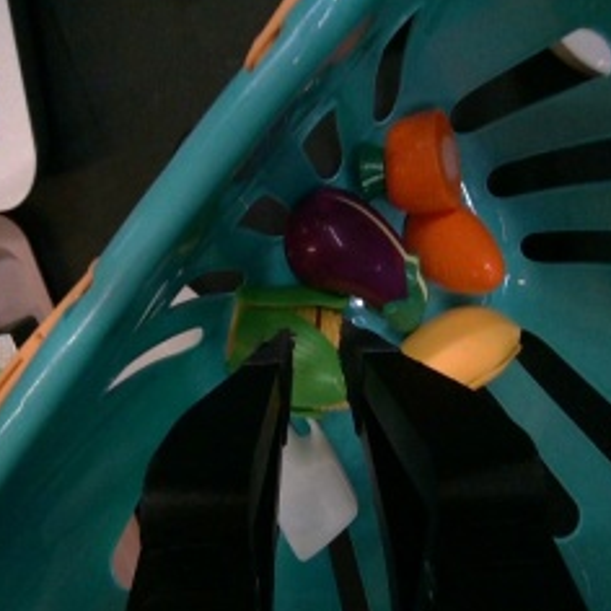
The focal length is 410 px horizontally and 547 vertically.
Query: Depth-wise, which is further back, the surface at (151,159) or the surface at (37,161)?
Result: The surface at (151,159).
Query: depth of the surface at (104,102)
Result: 19.8 centimeters.
Query: How far does the camera sit from the surface at (120,195)?
Result: 20.7 centimeters.
Query: I'd like to know the distance between the surface at (239,22) and the surface at (37,161).
Result: 10.5 centimeters.
Query: What's the camera depth reading for the surface at (179,112)?
Result: 20.1 centimeters.
Query: Distance of the surface at (68,249) from the lens?
Result: 21.1 centimeters.
Query: How far away does the surface at (239,22) sit from the point where this was shot?
Result: 19.4 centimeters.
